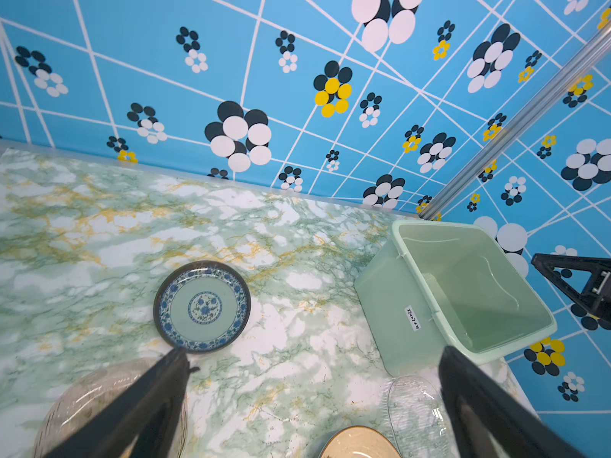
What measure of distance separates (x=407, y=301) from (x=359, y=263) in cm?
21.6

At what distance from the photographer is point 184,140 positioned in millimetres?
579

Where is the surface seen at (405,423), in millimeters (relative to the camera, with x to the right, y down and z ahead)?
(183, 330, 484)

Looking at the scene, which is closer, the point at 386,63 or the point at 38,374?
the point at 38,374

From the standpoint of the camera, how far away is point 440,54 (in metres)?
0.544

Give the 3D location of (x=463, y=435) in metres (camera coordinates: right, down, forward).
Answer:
(0.050, 0.060, 0.083)

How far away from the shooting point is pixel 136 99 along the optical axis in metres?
0.498

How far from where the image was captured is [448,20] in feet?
1.624

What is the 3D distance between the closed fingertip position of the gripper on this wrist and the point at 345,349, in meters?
0.463

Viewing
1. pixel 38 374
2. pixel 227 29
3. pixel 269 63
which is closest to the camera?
pixel 38 374

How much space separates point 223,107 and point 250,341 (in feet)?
1.448

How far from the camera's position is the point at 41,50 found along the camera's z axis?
41.4 cm

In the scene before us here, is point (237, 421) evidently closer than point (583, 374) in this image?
Yes

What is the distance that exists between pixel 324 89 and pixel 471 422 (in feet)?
1.942

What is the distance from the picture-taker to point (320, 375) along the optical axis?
1.549 ft

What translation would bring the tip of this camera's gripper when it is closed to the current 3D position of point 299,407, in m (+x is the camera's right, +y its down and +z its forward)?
(-0.010, 0.221, 0.332)

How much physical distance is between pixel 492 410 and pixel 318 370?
448mm

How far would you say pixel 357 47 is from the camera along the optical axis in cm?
50.3

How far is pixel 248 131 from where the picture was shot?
597mm

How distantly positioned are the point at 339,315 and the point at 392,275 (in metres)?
0.143

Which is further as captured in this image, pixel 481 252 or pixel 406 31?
pixel 481 252

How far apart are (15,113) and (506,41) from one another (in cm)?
101.3

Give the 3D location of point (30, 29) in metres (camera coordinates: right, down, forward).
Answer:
(-0.427, -0.289, 0.393)

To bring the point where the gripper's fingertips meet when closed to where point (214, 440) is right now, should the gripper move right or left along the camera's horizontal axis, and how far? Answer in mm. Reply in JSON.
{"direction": "left", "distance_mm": 124}

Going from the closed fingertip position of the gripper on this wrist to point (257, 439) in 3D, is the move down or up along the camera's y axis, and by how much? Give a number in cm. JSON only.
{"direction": "down", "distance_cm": 23.3}

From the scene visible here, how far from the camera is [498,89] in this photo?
64.1 centimetres

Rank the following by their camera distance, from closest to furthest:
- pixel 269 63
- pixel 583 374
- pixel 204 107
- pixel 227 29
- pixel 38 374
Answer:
1. pixel 38 374
2. pixel 227 29
3. pixel 269 63
4. pixel 204 107
5. pixel 583 374
